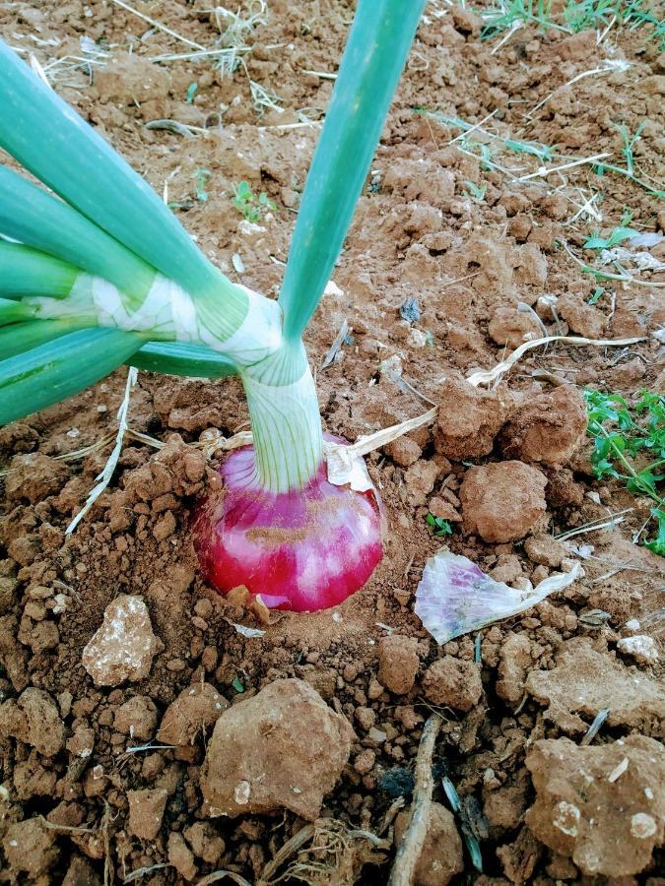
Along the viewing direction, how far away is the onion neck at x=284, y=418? 37.1 centimeters.
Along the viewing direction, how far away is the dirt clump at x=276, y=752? 33.2 centimeters.
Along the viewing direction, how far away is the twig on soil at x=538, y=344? 51.0 centimeters.
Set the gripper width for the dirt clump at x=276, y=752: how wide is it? Approximately 5.7 centimeters.
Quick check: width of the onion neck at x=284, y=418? About 2.7 centimeters, judging by the image.
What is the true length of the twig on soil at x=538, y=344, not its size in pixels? Around 9.4 centimeters, longest side.
